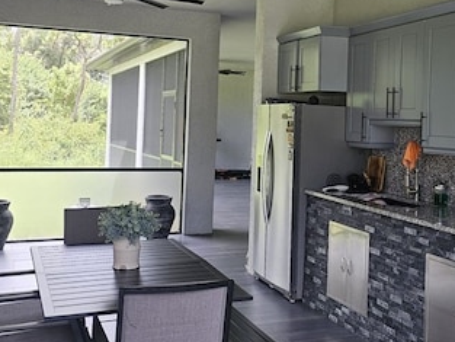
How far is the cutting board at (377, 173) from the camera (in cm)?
548.8
